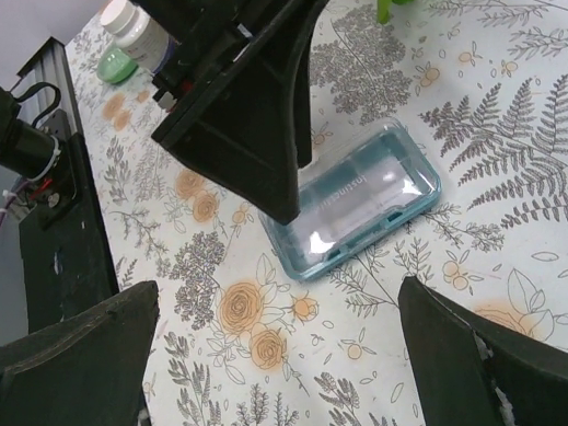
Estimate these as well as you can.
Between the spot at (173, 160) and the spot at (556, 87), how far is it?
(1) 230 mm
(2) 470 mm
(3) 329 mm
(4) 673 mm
(3)
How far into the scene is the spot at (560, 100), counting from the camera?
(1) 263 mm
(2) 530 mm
(1)
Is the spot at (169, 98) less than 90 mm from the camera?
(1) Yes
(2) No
(2)
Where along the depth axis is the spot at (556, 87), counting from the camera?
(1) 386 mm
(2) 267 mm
(2)
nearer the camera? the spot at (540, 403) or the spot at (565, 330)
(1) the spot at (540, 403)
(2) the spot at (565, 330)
(1)
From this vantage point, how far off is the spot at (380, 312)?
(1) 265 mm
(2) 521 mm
(1)
